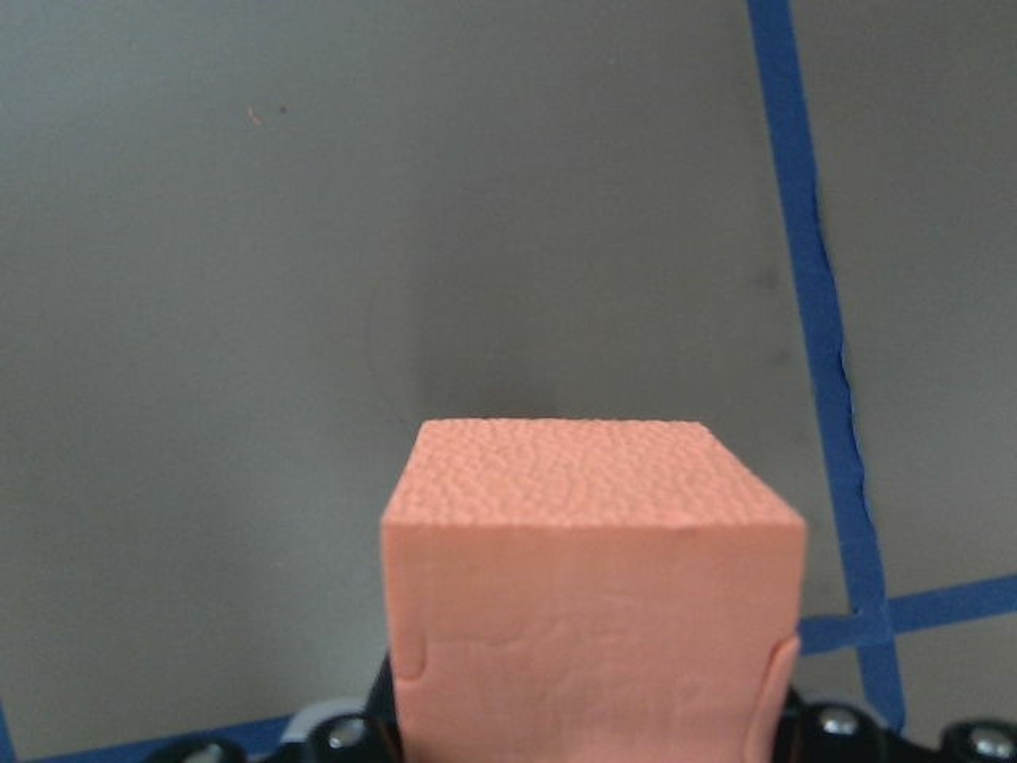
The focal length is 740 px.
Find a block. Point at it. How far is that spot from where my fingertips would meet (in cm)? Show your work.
Where the fingertips would meet: pixel (566, 649), depth ≈ 16.0 cm
Block: pixel (595, 576), depth ≈ 10.9 cm
Ahead = object depth - fingertip depth = 10.9 - 16.0 = -5.1 cm
Right of the fingertips ≈ 0.0 cm
Down from the fingertips ≈ -2.9 cm
Distance = √(ahead² + right² + down²) = √((-5.1)² + 0.0² + (-2.9)²) = 5.9 cm
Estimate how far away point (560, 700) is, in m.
0.108
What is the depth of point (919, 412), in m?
0.185
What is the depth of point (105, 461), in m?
0.193
